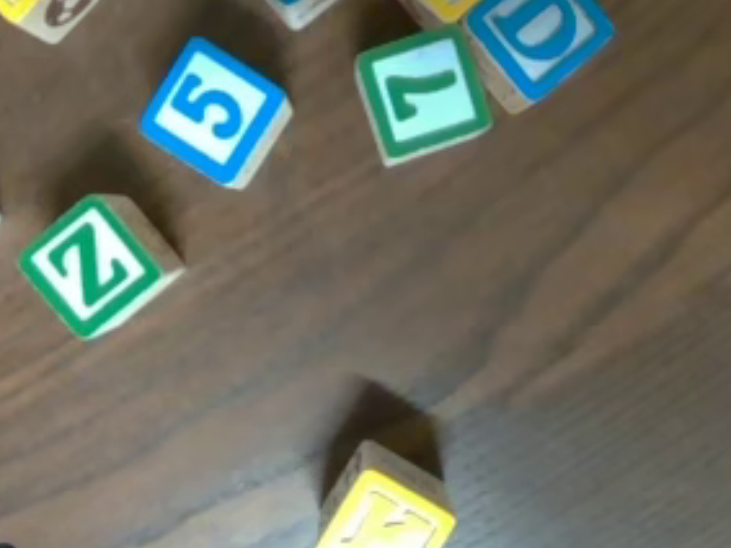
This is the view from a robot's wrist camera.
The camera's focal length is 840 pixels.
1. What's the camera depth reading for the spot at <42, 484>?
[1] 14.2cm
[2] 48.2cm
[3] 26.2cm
3
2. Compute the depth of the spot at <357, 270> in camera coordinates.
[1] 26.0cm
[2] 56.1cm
1
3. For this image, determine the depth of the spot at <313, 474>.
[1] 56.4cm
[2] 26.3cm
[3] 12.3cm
2
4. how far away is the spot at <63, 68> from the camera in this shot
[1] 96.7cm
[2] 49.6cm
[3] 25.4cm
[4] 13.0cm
3
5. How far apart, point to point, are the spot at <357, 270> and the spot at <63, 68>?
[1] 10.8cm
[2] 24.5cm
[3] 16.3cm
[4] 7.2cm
1
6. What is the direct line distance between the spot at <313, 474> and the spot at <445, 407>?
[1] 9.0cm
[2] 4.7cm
2
